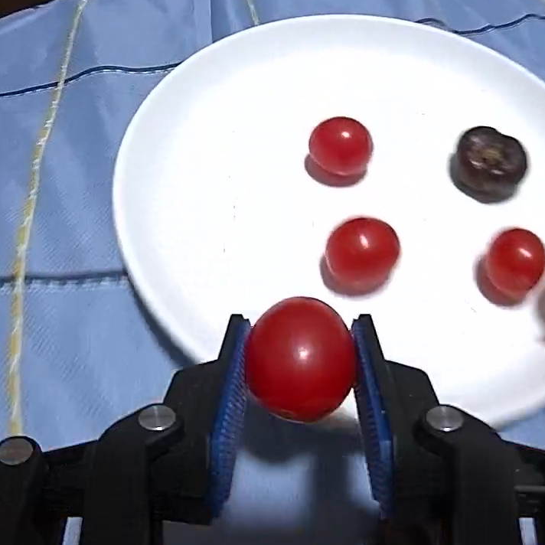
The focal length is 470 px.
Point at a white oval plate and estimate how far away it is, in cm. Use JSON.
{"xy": [222, 219], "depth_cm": 22.1}
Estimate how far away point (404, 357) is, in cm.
18.3
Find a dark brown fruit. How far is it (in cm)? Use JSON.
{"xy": [490, 161], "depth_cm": 22.5}
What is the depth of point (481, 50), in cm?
28.0
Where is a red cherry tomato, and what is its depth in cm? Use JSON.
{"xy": [298, 350], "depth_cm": 10.2}
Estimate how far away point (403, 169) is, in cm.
24.8
